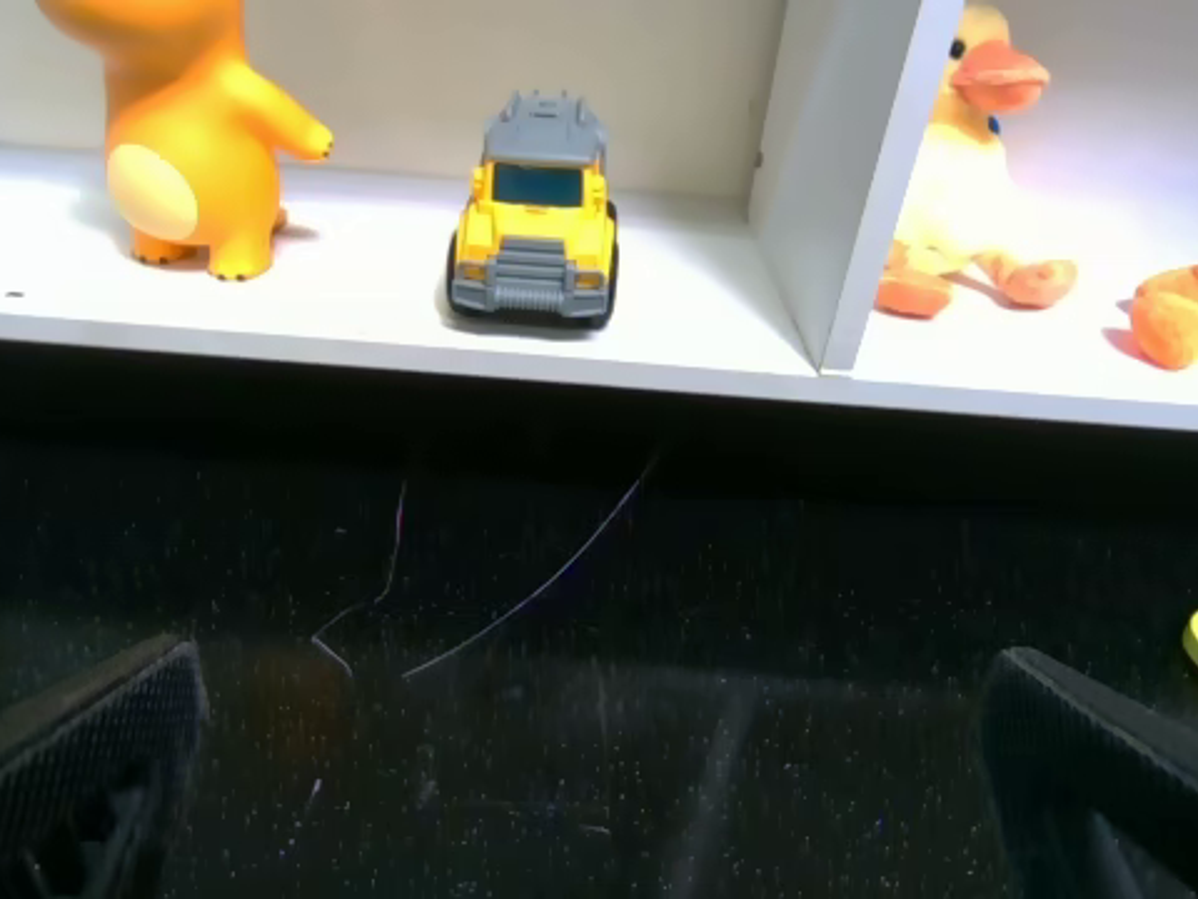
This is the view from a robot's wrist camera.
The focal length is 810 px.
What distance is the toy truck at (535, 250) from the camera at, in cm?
I'd estimate 27.9 cm.
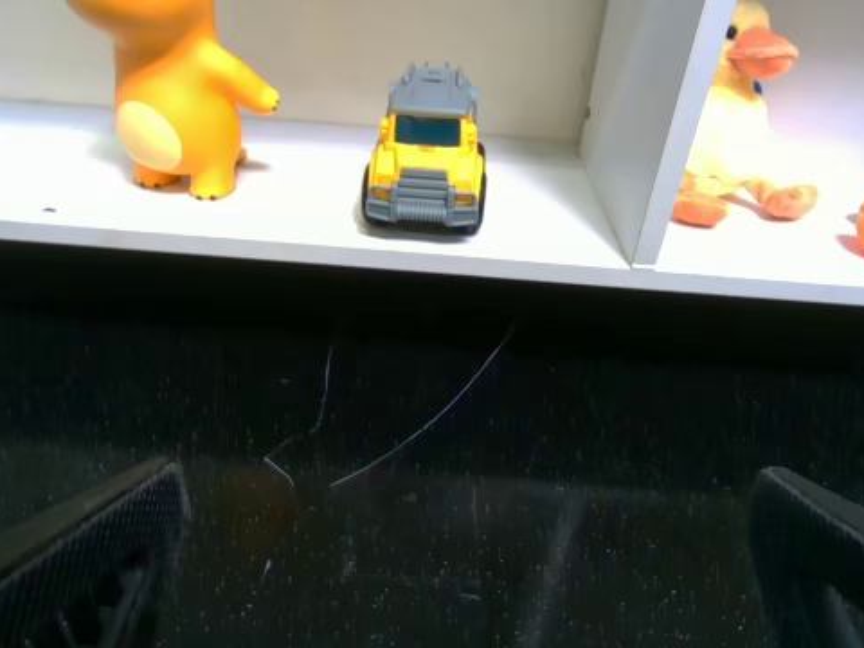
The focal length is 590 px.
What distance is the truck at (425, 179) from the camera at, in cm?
I'd estimate 27.8 cm.
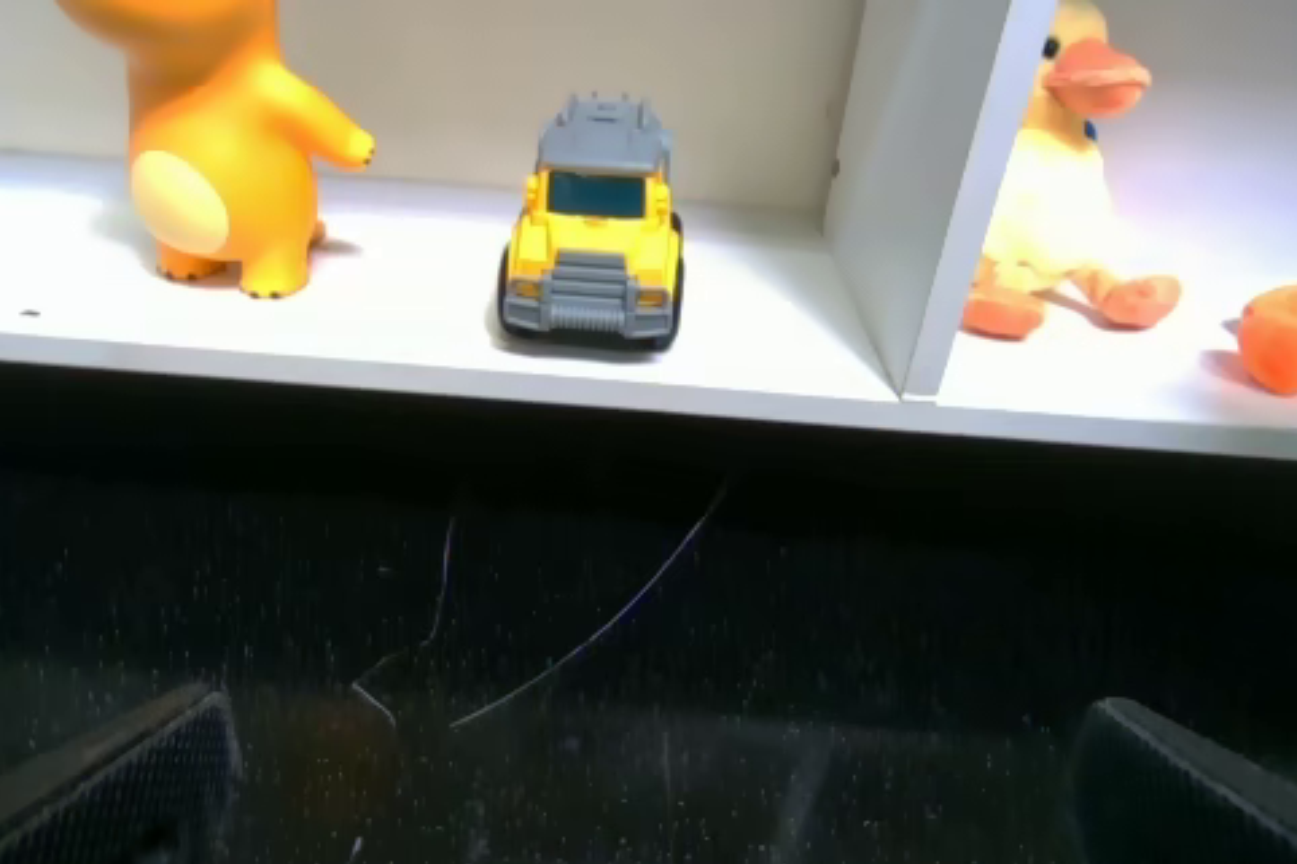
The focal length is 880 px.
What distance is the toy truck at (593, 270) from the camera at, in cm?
I'd estimate 27.8 cm.
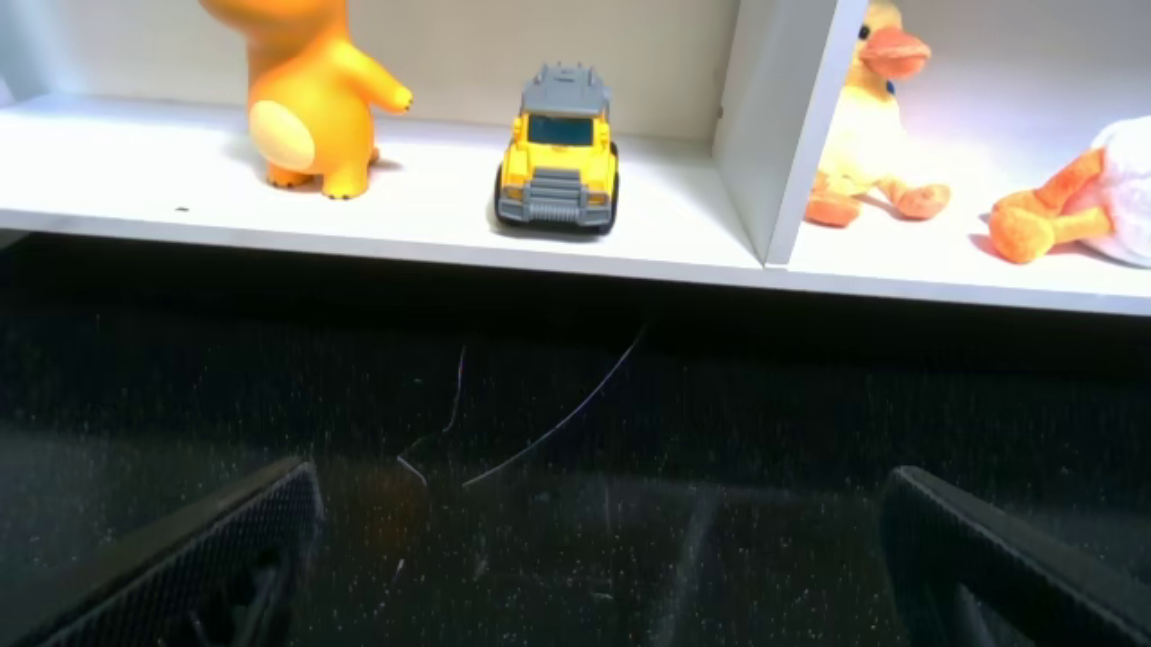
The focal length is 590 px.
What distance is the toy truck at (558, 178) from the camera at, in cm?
I'd estimate 27.9 cm.
